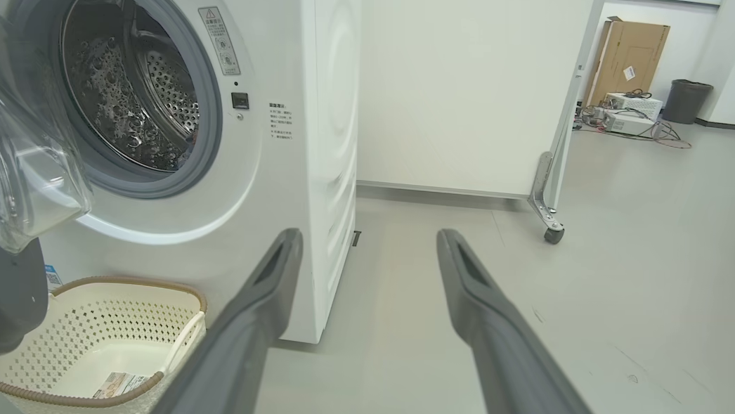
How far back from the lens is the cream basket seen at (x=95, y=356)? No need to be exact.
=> approximately 24 inches
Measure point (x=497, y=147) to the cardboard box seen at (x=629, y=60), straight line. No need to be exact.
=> approximately 124 inches
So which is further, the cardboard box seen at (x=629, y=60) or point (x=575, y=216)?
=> the cardboard box seen at (x=629, y=60)
